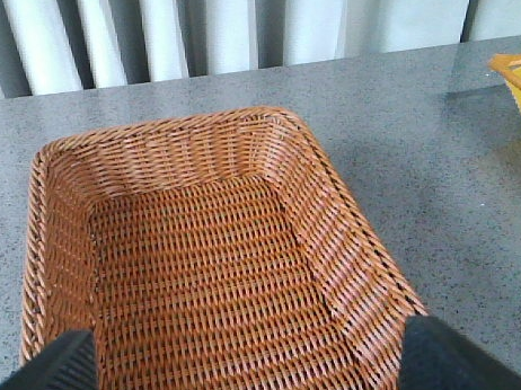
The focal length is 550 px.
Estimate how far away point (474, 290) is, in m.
0.446
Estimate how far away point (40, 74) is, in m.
0.683
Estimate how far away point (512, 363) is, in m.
0.393
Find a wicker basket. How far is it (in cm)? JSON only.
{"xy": [245, 303], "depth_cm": 42.1}
